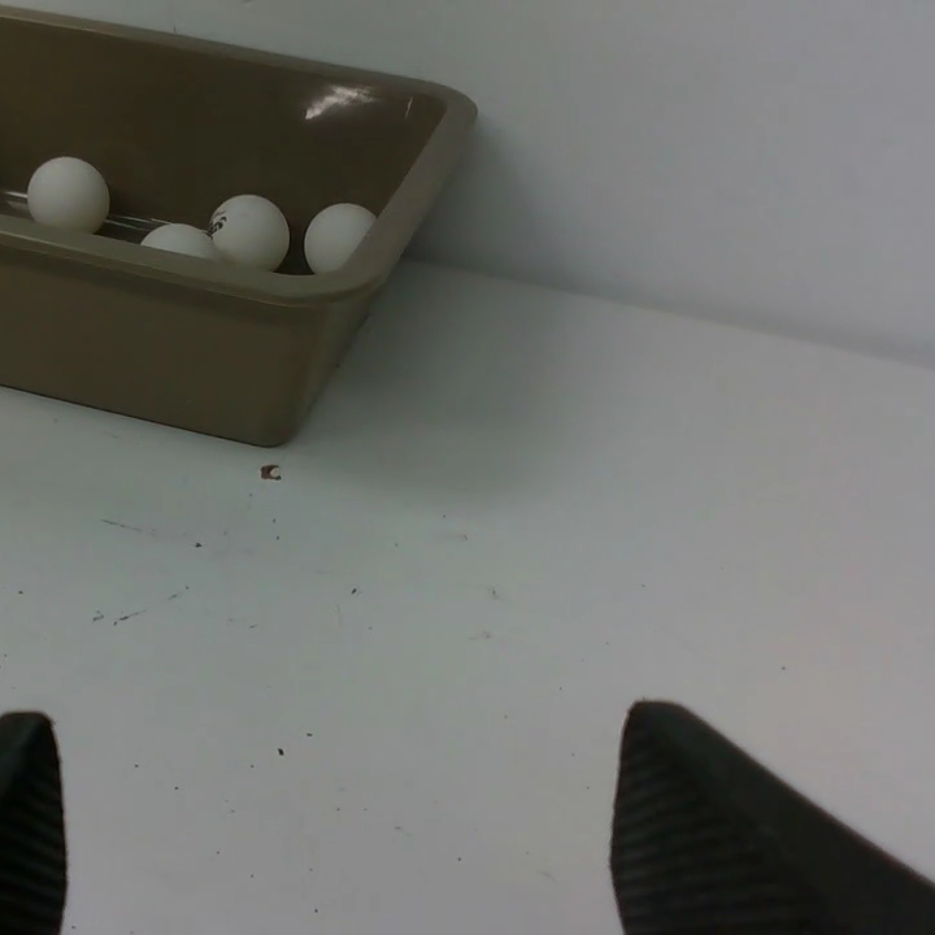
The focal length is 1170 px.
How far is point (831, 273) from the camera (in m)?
0.568
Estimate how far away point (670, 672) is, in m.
0.395
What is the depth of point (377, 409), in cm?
50.6
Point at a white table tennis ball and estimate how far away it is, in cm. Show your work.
Location: (68, 199)
Edge pixels: (29, 186), (108, 199)
Size in pixels = sqrt((108 - 29)^2 + (199 - 186)^2) = 80 px
Real size ≈ 3.9 cm
Distance from the camera = focal length * real size / size in pixels = 1170 * 3.9 / 80 = 57.0 cm
